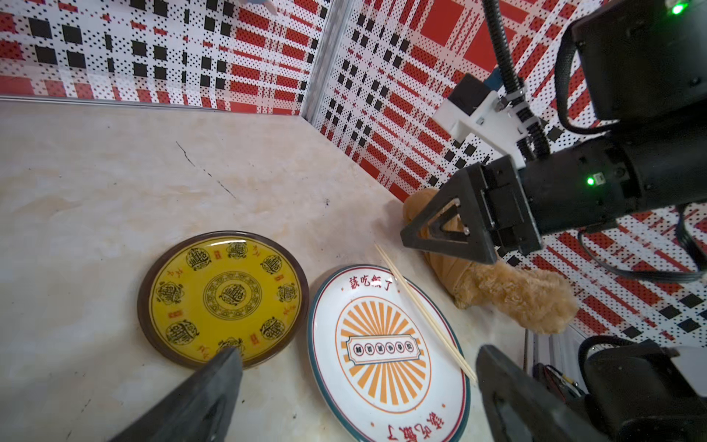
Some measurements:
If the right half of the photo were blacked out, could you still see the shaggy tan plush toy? No
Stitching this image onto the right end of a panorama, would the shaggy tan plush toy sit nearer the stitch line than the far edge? No
